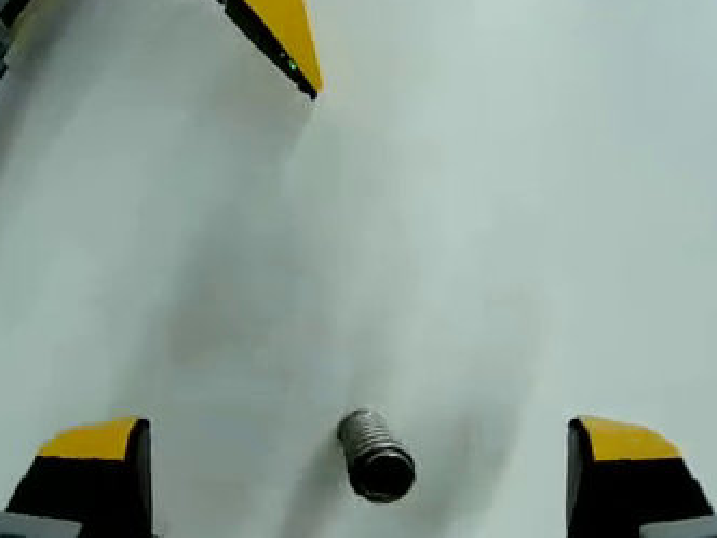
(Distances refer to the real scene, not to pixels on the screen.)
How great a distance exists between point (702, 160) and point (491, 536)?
0.207 m

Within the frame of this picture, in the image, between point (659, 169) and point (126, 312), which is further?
point (659, 169)

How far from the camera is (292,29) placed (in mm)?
129

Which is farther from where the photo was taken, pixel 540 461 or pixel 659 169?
pixel 659 169

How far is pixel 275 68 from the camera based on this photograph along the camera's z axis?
172 mm

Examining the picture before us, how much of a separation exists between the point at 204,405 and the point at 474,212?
121 millimetres

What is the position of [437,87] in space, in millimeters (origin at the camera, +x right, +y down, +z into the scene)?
(33, -75, 177)

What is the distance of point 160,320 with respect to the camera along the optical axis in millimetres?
151

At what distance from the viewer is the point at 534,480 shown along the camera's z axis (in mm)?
152

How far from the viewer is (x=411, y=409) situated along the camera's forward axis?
0.504 feet

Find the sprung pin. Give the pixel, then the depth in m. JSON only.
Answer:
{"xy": [376, 461], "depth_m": 0.095}

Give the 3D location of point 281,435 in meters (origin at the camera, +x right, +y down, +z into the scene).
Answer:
(-0.026, 0.058, 0.148)

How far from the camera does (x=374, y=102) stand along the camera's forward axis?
0.568ft

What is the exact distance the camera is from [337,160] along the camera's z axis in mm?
167

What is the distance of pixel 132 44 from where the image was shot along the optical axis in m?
0.169

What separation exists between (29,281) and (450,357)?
0.542ft

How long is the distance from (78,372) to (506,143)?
7.51 inches

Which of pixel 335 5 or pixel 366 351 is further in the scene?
pixel 335 5
